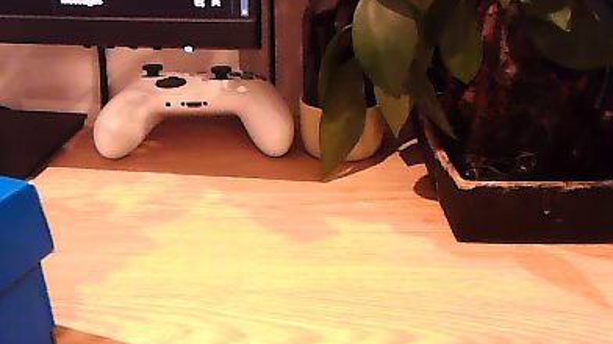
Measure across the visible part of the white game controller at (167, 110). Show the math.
Actual span ≈ 14.9 cm
Edge pixels: (100, 112), (287, 108)
Span in the image = sqrt((287 - 100)^2 + (112 - 108)^2) = 187 px
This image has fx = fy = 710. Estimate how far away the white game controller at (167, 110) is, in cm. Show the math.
Distance from the camera = focal length * actual span / span in the image = 710 * 14.9 / 187 = 56.6 cm
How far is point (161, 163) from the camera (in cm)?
55.5
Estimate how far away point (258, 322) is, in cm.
37.5
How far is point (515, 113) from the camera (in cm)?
46.5
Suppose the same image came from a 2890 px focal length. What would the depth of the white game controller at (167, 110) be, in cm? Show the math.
Distance from the camera = focal length * actual span / span in the image = 2890 * 14.9 / 187 = 230.3 cm
